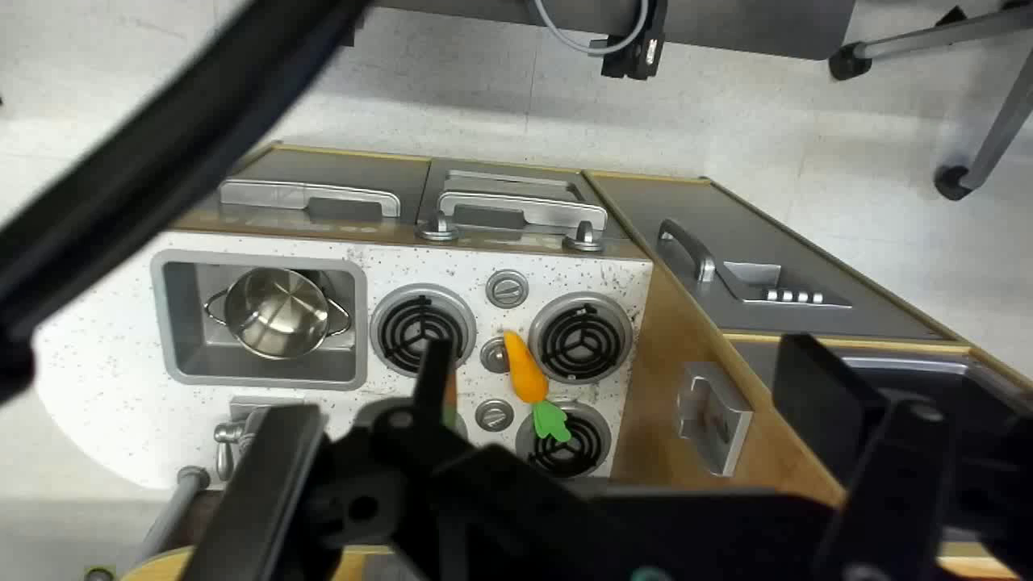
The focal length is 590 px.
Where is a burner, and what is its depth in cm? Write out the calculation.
Pixel: (579, 337)
Endpoints: (539, 362), (623, 312)
Size in pixels = √((623 - 539)² + (362 - 312)²) = 98 px
Real size ≈ 12.6 cm
Distance = focal length · real size / size in pixels = 590 · 12.6 / 98 = 75.9 cm
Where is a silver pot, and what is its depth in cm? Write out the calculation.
Pixel: (278, 305)
Endpoints: (238, 279), (316, 347)
Size in pixels = √((316 - 238)² + (347 - 279)²) = 103 px
Real size ≈ 12.7 cm
Distance = focal length · real size / size in pixels = 590 · 12.7 / 103 = 72.7 cm
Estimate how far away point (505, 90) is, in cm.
119.5
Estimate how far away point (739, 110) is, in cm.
123.8
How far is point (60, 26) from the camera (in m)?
1.095
